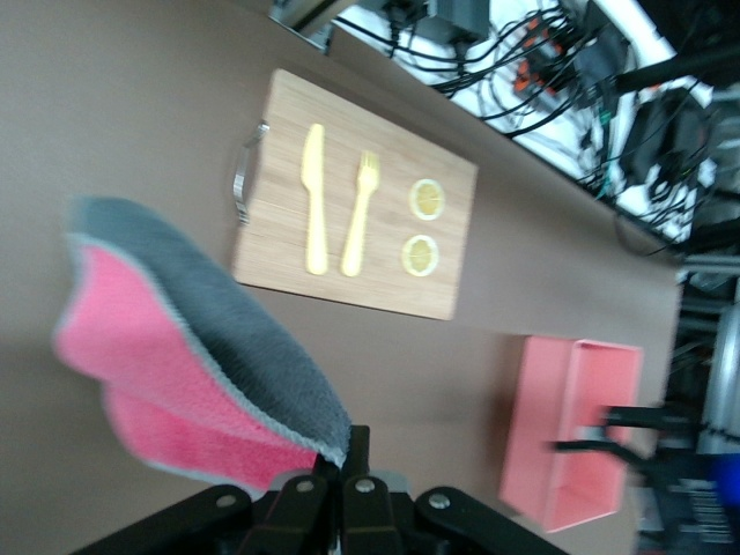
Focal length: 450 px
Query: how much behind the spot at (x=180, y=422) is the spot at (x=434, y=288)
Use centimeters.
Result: 49.3 centimetres
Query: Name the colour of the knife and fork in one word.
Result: Yellow
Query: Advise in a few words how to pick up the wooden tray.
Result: Grasp it by the metal handle.
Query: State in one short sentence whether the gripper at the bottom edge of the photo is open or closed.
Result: The gripper is closed.
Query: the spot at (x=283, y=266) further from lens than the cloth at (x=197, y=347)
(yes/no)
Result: yes
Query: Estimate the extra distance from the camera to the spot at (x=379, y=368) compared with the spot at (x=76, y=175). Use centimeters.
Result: 22.1 centimetres
